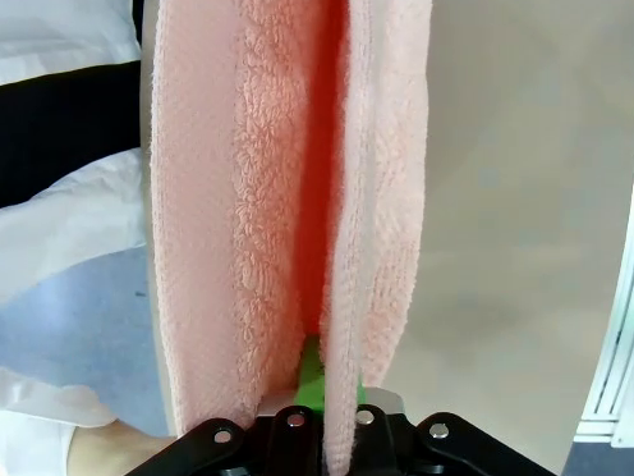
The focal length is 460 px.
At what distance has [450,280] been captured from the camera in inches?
19.91

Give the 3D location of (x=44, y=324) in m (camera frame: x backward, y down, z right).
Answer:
(-1.945, 0.414, -1.317)

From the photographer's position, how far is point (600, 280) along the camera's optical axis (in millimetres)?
459

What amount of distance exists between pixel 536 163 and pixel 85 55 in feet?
1.688

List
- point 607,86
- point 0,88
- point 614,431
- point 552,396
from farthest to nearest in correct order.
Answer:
point 614,431 → point 552,396 → point 607,86 → point 0,88

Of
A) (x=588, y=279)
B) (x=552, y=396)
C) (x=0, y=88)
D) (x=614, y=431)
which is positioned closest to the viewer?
(x=0, y=88)

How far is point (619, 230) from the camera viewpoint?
0.441 meters

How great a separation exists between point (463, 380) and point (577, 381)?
14.8 centimetres

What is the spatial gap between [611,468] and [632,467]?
107 millimetres

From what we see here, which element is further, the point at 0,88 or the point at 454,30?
the point at 454,30

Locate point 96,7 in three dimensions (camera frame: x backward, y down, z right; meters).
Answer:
(-0.459, -0.271, -0.263)

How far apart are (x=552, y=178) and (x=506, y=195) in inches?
2.16

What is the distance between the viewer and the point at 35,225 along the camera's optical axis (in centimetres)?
44.0

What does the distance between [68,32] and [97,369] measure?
184.4 centimetres

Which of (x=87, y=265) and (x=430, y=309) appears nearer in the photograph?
(x=430, y=309)

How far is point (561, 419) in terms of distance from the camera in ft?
1.671

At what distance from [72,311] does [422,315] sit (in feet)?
5.993

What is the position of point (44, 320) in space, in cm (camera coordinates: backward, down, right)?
(-193.7, 39.4, -131.0)

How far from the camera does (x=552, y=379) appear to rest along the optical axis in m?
0.501

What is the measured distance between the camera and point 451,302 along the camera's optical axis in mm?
511

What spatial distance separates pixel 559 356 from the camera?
492 millimetres

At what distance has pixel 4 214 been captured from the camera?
15.81 inches

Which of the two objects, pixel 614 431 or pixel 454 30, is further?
pixel 614 431
